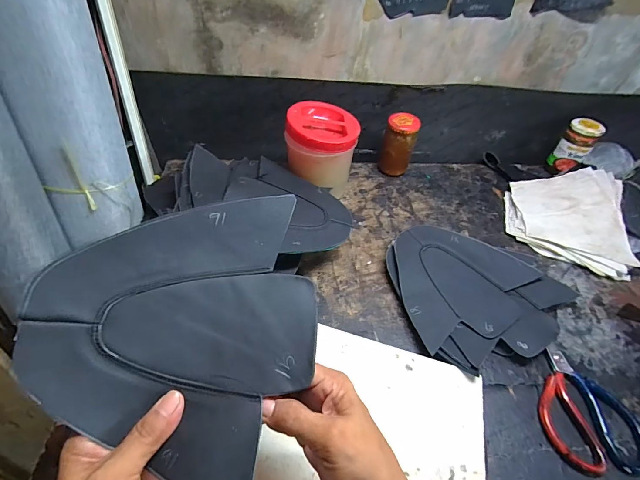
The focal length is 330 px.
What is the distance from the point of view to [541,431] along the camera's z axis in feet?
1.238

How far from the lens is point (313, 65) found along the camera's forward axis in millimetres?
620

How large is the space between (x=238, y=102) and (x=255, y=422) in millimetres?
606

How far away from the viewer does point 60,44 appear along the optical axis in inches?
15.11

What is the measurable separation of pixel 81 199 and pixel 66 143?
84 millimetres

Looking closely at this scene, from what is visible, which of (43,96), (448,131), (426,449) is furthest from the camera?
(448,131)

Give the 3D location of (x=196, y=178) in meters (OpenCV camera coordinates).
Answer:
(-0.192, -0.096, 0.515)

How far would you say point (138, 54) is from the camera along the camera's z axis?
0.595 meters

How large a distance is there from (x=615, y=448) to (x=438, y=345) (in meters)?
0.209

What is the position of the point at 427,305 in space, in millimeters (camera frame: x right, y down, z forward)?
(148, 91, 460)

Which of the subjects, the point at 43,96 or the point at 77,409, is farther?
the point at 43,96

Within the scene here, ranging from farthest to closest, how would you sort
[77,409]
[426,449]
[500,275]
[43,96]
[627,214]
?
[627,214] > [500,275] > [43,96] > [426,449] > [77,409]

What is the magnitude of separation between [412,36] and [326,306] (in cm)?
49.5

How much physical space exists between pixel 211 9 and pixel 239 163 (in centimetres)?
25.5

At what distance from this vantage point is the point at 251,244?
0.279m

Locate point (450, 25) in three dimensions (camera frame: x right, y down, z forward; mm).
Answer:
(227, -372, 576)

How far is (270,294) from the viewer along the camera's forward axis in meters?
0.265

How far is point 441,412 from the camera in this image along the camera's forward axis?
1.208 ft

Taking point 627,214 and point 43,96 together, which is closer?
point 43,96

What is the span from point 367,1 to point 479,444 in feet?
2.119

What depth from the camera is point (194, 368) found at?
0.240 m

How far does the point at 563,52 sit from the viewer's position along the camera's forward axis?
610 mm

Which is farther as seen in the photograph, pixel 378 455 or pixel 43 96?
pixel 43 96
